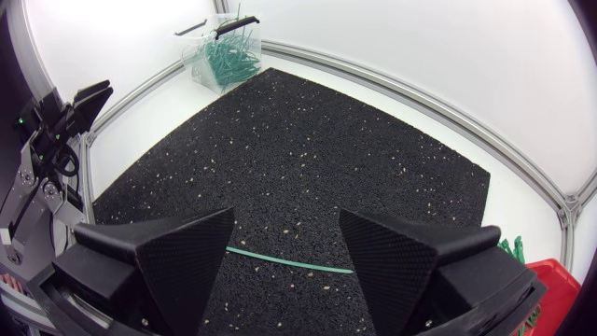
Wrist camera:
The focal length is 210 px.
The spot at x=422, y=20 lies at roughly 303 millimeters from the camera.
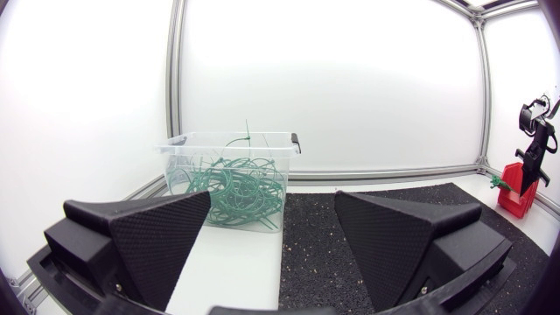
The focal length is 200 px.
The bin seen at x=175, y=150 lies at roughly 333 millimeters from the camera.
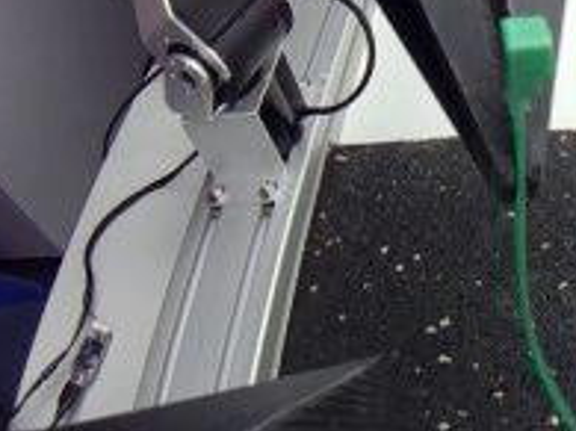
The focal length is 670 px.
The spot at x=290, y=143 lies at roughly 459 millimeters from the camera.
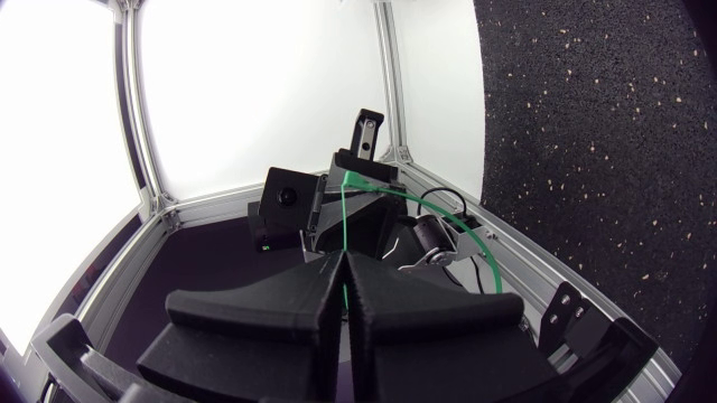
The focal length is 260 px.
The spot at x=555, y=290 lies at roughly 235 millimeters from the camera.
